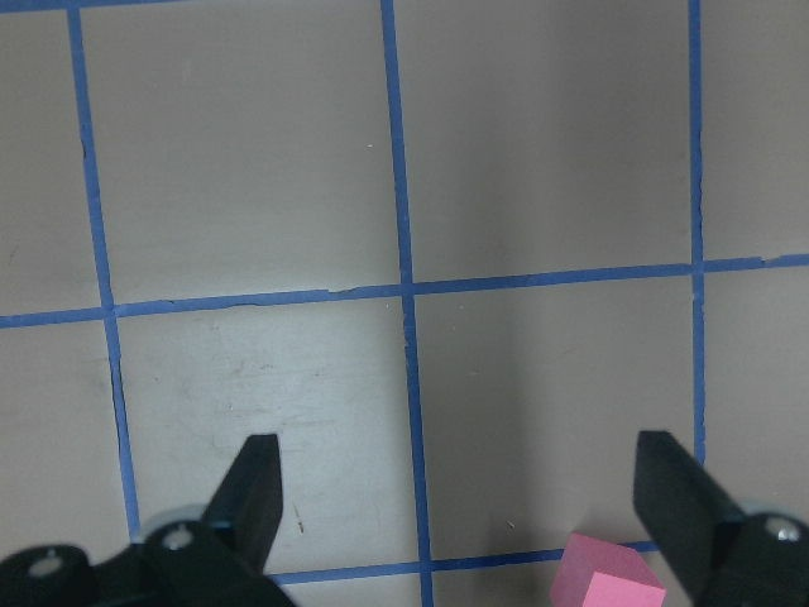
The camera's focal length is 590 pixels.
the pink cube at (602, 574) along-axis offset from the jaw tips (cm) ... 24.6
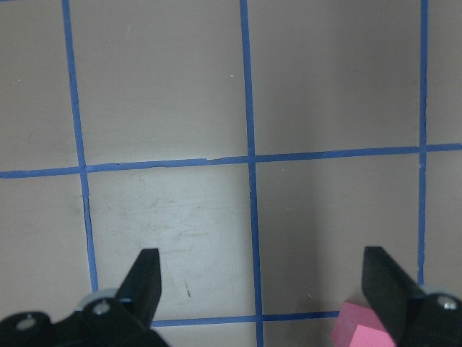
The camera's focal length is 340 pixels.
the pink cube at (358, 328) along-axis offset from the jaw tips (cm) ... 24.0
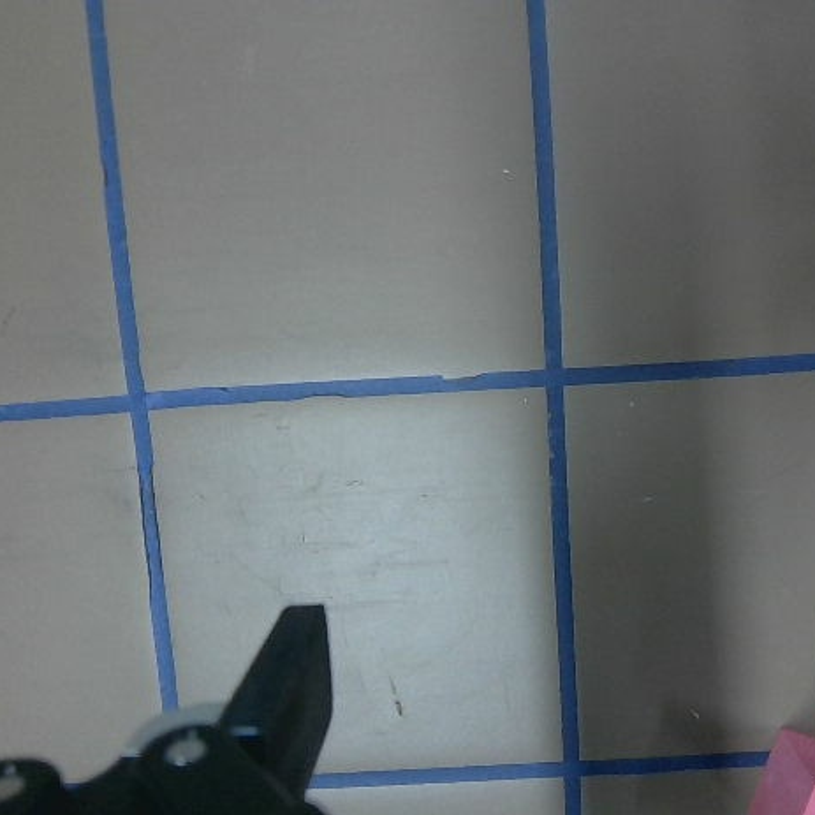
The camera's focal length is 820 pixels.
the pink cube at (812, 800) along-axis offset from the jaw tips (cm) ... 23.6
